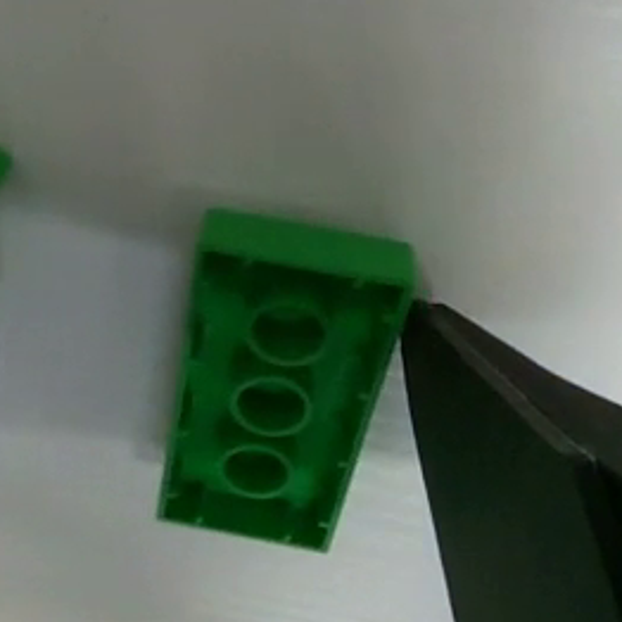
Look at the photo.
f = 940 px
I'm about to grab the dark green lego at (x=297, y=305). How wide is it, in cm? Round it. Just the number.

3

